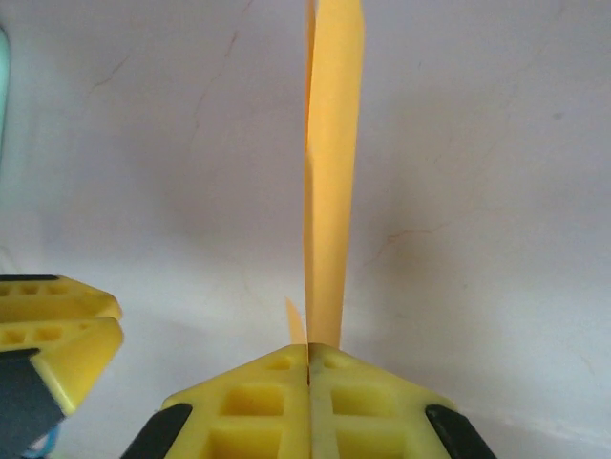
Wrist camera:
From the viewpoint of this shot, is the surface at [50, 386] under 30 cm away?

Yep.

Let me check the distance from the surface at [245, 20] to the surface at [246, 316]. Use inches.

Around 7.6 in.

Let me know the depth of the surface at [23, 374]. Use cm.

Around 14.6 cm.

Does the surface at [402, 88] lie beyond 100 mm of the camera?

Yep.

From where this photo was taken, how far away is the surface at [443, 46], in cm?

Around 17.3 cm.

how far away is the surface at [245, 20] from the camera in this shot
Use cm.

Around 23.9 cm.

